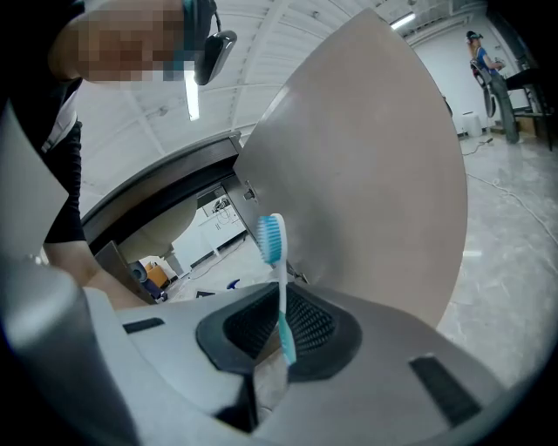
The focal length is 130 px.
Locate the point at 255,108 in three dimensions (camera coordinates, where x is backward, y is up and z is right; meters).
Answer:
(-2.932, 3.038, -0.761)

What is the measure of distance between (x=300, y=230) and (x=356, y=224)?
0.373 feet

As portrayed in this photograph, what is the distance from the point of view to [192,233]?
8.924 feet

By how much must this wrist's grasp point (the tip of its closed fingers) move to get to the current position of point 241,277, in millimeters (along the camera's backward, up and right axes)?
(-1140, -541, -428)

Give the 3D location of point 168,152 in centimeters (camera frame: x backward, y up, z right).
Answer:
(-230.1, 156.1, -269.1)

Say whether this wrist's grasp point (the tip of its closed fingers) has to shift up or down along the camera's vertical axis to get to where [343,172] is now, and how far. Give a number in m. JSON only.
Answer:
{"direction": "up", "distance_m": 0.103}

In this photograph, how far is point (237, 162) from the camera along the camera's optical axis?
0.944ft

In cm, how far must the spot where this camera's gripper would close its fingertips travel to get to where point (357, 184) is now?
12.3

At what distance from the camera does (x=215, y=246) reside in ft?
8.36

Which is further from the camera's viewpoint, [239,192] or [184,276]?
[184,276]

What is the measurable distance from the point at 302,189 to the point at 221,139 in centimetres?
26.7

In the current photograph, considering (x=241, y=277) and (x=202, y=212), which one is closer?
(x=241, y=277)

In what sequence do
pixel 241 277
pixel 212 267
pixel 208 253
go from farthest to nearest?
pixel 208 253 → pixel 212 267 → pixel 241 277

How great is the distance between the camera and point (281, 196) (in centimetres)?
23.6

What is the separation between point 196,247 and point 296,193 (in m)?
3.36

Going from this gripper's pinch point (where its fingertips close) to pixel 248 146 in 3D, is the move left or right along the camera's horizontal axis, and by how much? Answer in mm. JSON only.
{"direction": "left", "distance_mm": 61}

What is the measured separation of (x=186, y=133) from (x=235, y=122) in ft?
4.16

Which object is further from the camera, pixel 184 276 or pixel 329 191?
pixel 184 276

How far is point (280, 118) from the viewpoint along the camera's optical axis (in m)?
0.15

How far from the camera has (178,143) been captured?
238.4 centimetres

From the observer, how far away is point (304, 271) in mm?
339

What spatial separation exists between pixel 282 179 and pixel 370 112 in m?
0.15

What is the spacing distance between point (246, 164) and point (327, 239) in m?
0.22

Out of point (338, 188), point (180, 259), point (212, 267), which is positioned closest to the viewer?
point (338, 188)

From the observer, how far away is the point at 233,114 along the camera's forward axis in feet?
8.54

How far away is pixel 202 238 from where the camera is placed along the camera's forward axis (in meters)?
2.83

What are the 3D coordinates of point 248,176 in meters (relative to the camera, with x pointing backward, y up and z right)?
(-0.282, 0.097, -0.078)
